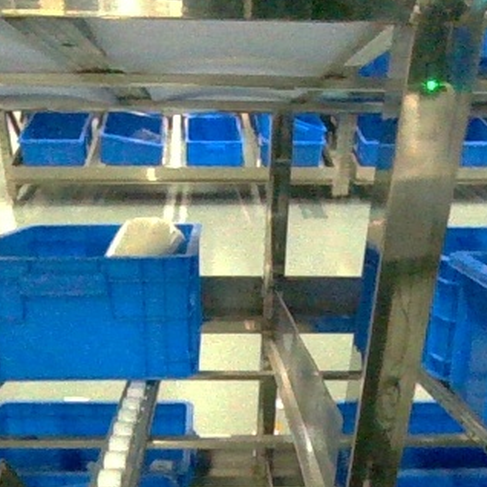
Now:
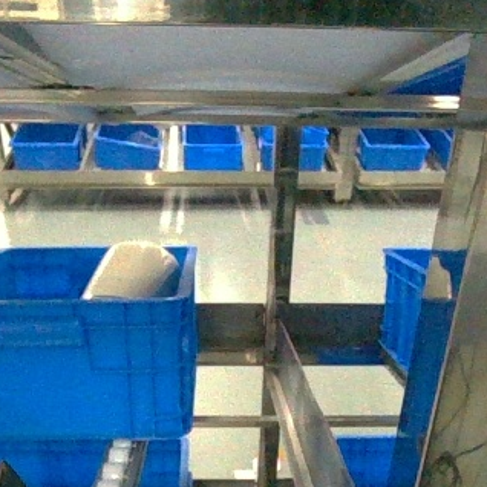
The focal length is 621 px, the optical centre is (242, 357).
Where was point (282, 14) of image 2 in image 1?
[265, 13]
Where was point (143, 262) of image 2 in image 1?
[154, 233]
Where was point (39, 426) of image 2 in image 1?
[67, 367]
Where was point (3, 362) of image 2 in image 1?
[38, 310]
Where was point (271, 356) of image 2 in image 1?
[269, 323]
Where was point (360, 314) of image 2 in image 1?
[351, 286]
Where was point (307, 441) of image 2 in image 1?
[299, 390]
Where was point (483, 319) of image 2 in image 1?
[406, 223]
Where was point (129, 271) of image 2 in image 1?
[141, 244]
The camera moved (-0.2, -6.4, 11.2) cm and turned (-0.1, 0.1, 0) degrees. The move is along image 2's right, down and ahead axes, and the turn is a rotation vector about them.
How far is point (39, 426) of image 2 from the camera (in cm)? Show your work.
Same point in image 1: (67, 367)
Lens distortion: small
Without the rotation = (67, 367) rotated by (0.1, -0.1, 0) degrees = (66, 366)
Disparity in y = 366 − 426 = -60 px
Pixels from centre = 366 − 357 = 9 px
Depth = (focal length × move down − pixels from centre × move ahead) / disparity = (621 × (-6.4) − 9 × 11.2) / (-60) = (-3974.4 − 100.8) / (-60) = -4075.2 / (-60) = 67.9 cm
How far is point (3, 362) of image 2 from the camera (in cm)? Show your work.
Same point in image 1: (38, 310)
Lens distortion: small
Without the rotation = (38, 310) rotated by (0.1, -0.1, 0) degrees = (37, 309)
Disparity in y = 309 − 362 = -53 px
Pixels from centre = 309 − 357 = -48 px
Depth = (focal length × move down − pixels from centre × move ahead) / disparity = (621 × (-6.4) − (-48) × 11.2) / (-53) = (-3974.4 − (-537.6)) / (-53) = -3436.8 / (-53) = 64.8 cm
